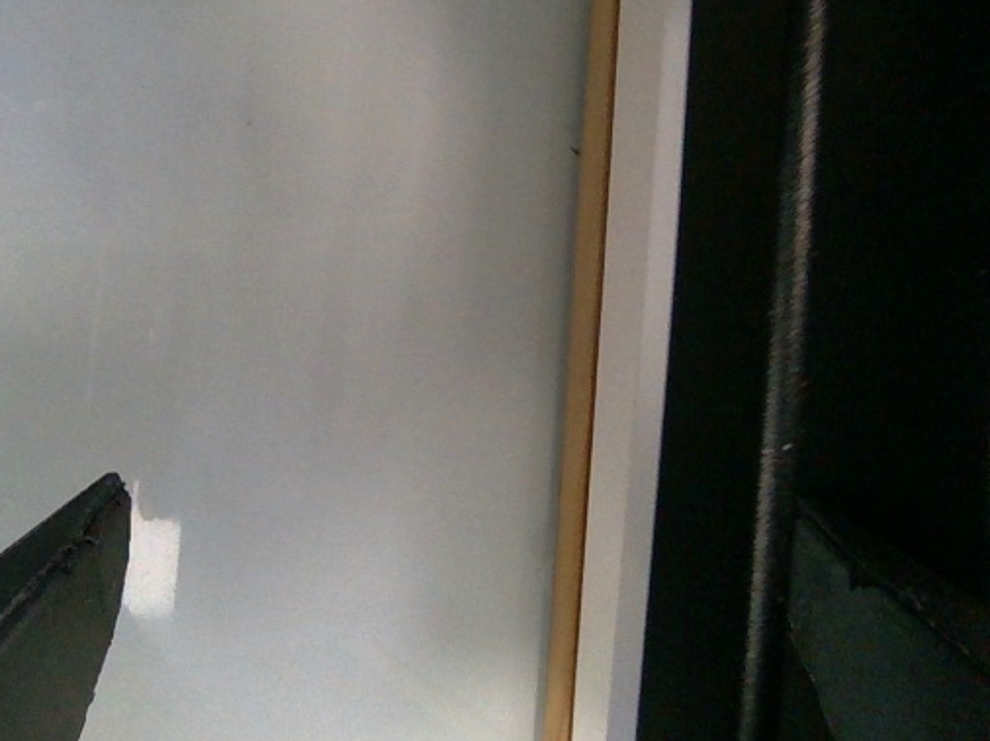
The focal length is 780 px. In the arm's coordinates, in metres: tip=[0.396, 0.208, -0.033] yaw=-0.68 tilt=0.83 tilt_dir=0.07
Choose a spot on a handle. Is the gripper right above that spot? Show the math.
Handle: pixel (785, 347)
Spot straight below the gripper: (104, 419)
Offset right in the image ~ 0.020 m
Offset up in the image ~ 0.021 m
Image right, in the arm's axes = (cos(yaw), sin(yaw)) = (cos(-0.68), sin(-0.68)) = (0.778, -0.629)
Image up, in the arm's axes = (-sin(yaw), cos(yaw)) = (0.629, 0.778)
Move = offset right * image right + offset up * image up = 0.020 * (0.778, -0.629) + 0.021 * (0.629, 0.778) = (0.029, 0.004) m
New position = tip + move = (0.396, 0.208) + (0.029, 0.004) = (0.425, 0.212) m
Distance to move = sqrt(0.029**2 + 0.004**2) = 0.029 m
Lined up (within 0.02 m)? 0.029 >= 0.02, so no
